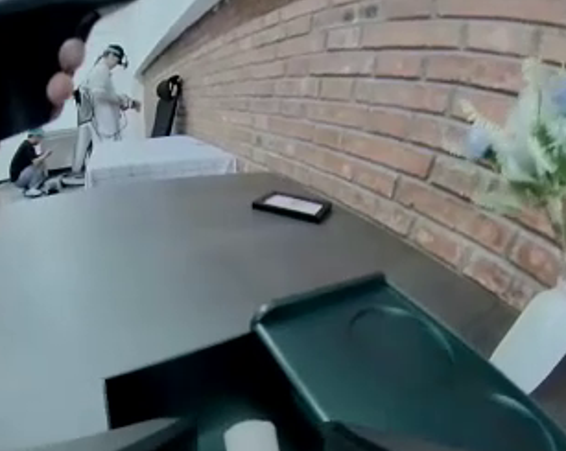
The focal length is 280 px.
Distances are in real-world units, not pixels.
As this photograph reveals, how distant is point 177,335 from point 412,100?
536mm

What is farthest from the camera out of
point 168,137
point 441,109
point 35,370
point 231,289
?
point 168,137

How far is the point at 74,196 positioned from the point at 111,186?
0.102 metres

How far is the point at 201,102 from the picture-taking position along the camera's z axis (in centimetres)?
144.5

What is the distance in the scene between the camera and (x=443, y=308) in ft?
1.102

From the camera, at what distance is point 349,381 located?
0.146m

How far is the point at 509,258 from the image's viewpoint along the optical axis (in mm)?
360

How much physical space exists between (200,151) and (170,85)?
90.7 cm

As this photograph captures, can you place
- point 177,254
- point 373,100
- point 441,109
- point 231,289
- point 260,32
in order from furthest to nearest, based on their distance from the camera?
point 260,32 > point 373,100 > point 441,109 > point 177,254 > point 231,289

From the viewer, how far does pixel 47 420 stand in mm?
139

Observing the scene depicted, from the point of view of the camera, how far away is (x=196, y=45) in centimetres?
143.2

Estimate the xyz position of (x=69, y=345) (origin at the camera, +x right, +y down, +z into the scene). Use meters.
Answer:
(-0.215, 0.111, 0.214)

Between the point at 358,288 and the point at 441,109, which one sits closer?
the point at 358,288

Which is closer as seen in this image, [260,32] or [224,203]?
[224,203]

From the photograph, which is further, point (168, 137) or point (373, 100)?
point (168, 137)

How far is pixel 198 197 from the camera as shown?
2.046ft

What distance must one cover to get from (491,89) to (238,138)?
2.953ft

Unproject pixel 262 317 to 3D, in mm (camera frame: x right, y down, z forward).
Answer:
(-14, 63, 182)

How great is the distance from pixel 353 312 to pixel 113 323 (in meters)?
0.245

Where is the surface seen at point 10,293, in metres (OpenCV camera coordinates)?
(-0.364, 0.072, 0.266)

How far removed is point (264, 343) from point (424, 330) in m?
0.126

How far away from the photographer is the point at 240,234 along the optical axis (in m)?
0.470

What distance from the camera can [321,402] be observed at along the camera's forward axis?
13.2cm
